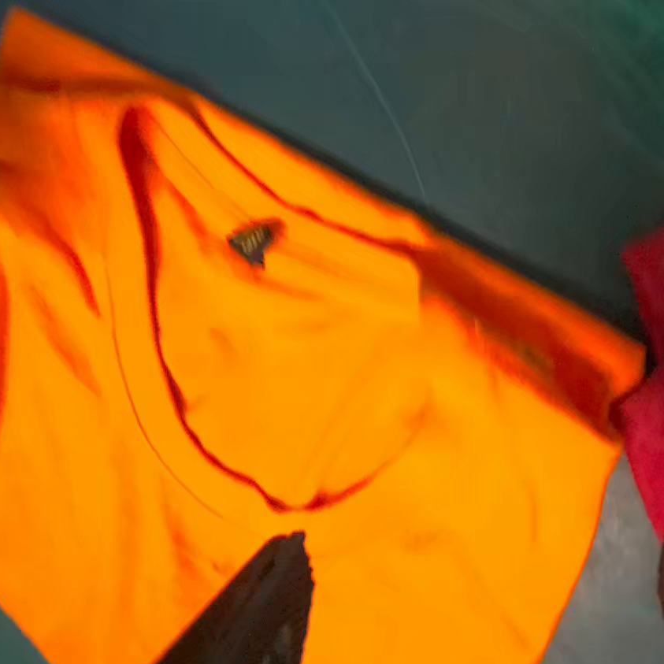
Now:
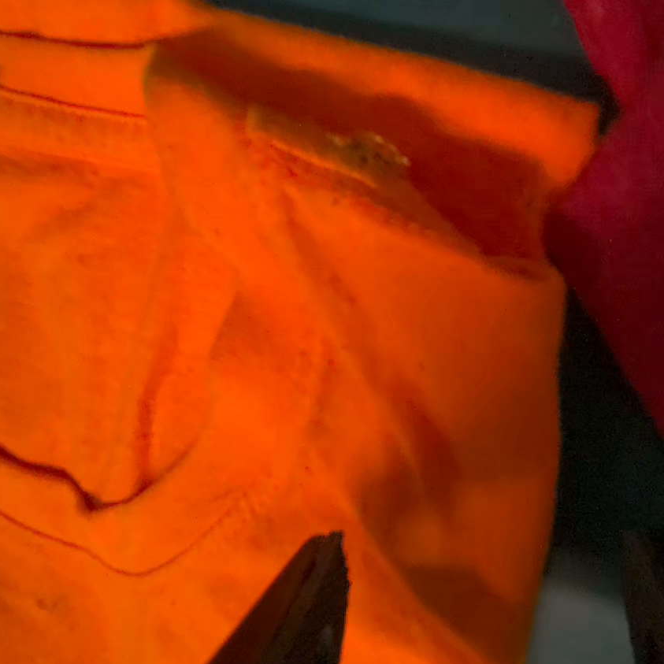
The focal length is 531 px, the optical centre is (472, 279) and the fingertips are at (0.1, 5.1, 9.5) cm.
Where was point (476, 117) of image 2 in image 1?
[583, 341]
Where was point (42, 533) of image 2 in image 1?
[228, 519]
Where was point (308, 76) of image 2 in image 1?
[495, 296]
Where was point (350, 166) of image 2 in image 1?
[527, 364]
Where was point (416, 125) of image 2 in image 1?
[551, 337]
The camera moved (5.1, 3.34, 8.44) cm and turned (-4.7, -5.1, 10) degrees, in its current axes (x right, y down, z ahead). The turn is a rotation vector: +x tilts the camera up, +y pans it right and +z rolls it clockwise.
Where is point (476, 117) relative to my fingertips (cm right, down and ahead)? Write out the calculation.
Same point in image 1: (583, 341)
Lens distortion: small, but non-square pixels can throw off triangulation
Depth by eye ≈ 9.4 cm
Right of the camera ≈ 0.1 cm
Down from the camera ≈ -2.7 cm
Offset = (right, down, depth) − fingertips = (0.1, -2.7, 9.4) − (0.1, 5.1, 9.5) = (0.0, -7.8, -0.1) cm
If I closed now, would that point be between the fingertips? no
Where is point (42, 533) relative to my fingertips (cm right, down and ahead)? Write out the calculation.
Same point in image 1: (228, 519)
Lens distortion: small
Corrected for the turn = (228, 519) rotated by (4.7, 5.1, -10) degrees = (328, 494)
Parallax in x = 328 − 42 = 286 px
Pixels from centre = 328 − 472 = -144 px
Depth = (focal length × move right − pixels from centre × move ahead) / parallax = (531 × 5.1 − (-144) × 8.44) / 286 = (2708.1 − (-1215.36)) / 286 = 3923.46 / 286 = 13.7 cm
Right of the camera ≈ -11.2 cm
Down from the camera ≈ 6.2 cm
Offset = (right, down, depth) − fingertips = (-11.2, 6.2, 13.7) − (0.1, 5.1, 9.5) = (-11.3, 1.1, 4.2) cm
If I closed now, would that point be between the fingertips? no
